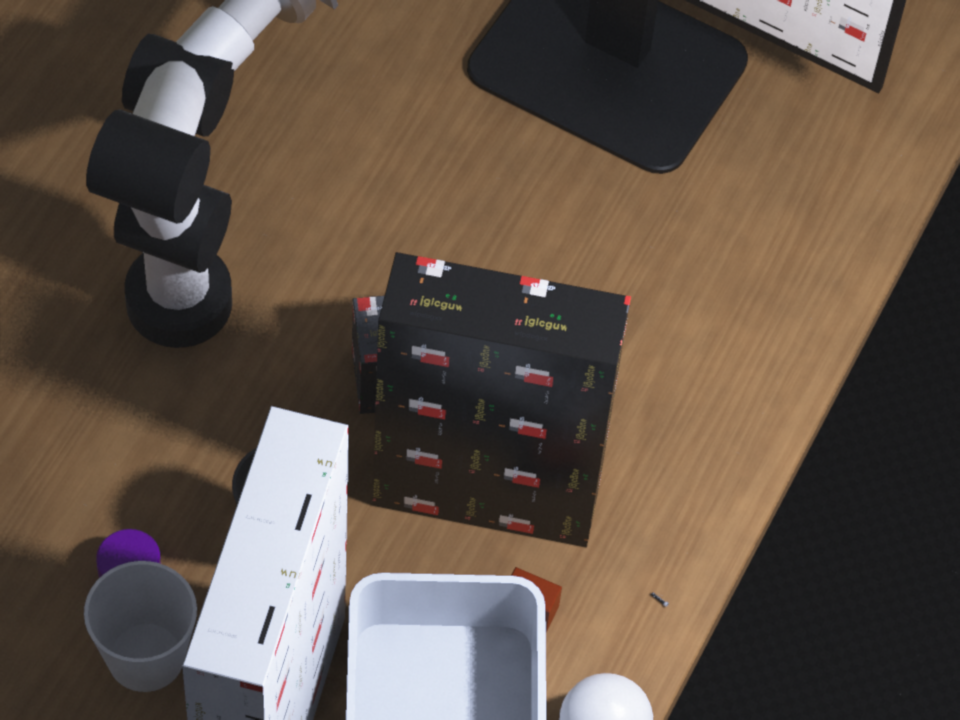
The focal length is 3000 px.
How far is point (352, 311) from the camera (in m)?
2.593
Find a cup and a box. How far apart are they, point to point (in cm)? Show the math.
Cup: pixel (141, 623), depth ≈ 242.6 cm
Box: pixel (276, 581), depth ≈ 210.3 cm
Difference in the image plane ≈ 14.3 cm
Depth difference = 242.6 - 210.3 = 32.3 cm
Total distance = √(difference in the image plane² + depth difference²) = √(14.3² + 32.3²) = 35.3 cm
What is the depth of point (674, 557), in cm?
248.4
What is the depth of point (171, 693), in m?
2.401
